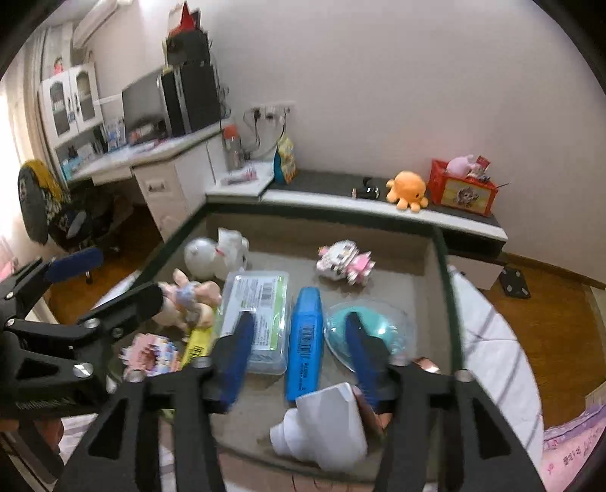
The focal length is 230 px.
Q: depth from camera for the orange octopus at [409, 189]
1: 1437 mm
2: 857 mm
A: 2
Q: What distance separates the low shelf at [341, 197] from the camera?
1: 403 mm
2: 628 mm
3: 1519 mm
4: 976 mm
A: 4
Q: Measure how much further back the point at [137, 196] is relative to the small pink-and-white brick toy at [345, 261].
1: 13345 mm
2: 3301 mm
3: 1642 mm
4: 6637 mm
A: 3
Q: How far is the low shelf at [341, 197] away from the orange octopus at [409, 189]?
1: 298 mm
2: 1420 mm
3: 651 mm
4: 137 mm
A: 1
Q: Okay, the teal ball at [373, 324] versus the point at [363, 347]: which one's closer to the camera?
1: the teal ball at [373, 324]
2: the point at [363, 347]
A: 2
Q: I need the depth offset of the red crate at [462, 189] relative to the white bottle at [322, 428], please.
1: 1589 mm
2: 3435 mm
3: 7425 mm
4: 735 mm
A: 4
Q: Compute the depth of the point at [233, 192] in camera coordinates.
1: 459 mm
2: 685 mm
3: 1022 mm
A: 3
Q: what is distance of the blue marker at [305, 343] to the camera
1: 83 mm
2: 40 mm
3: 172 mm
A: 3
